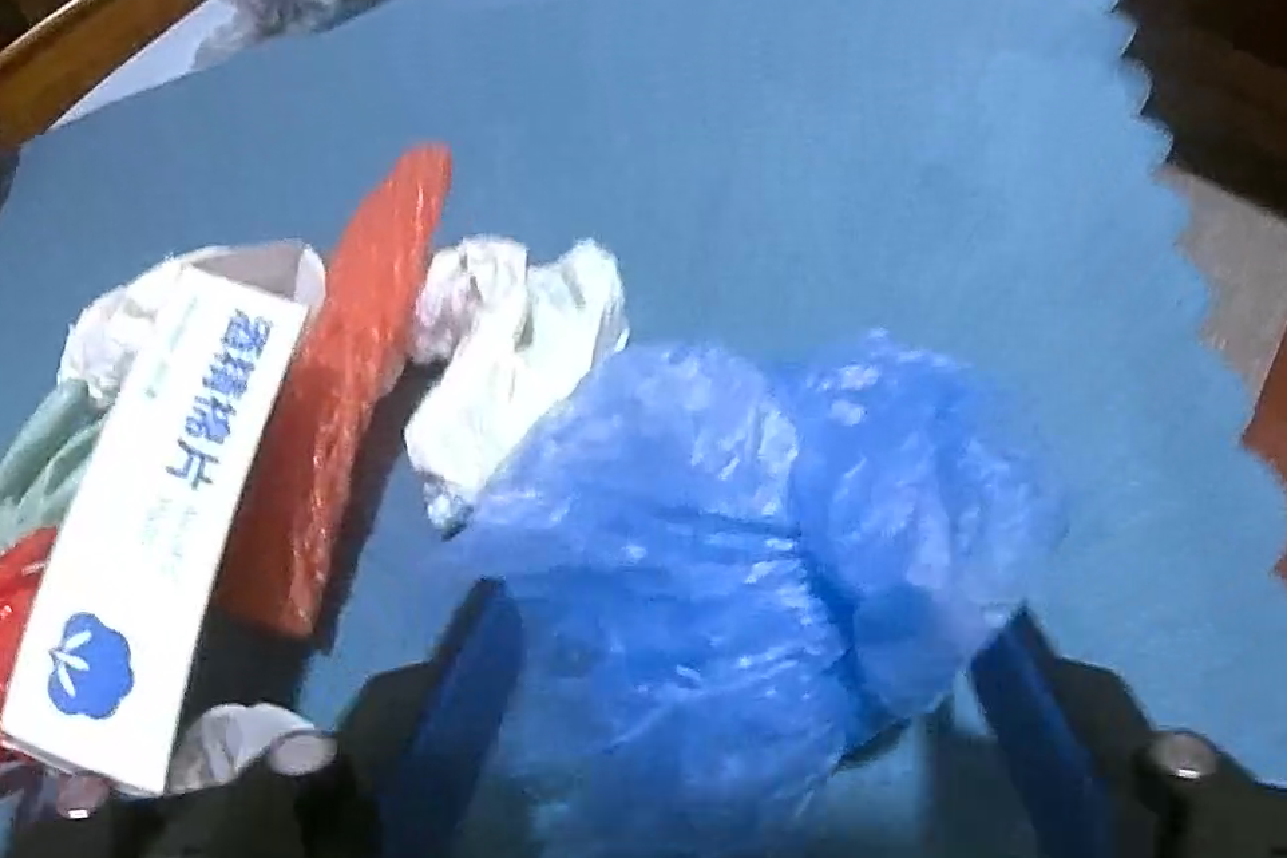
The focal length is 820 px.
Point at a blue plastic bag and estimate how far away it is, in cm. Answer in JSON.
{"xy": [752, 568], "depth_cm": 11.0}
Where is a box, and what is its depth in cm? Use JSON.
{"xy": [127, 580], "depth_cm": 10.6}
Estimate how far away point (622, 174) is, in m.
0.27
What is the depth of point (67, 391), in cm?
19.2
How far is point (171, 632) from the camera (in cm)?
10.7
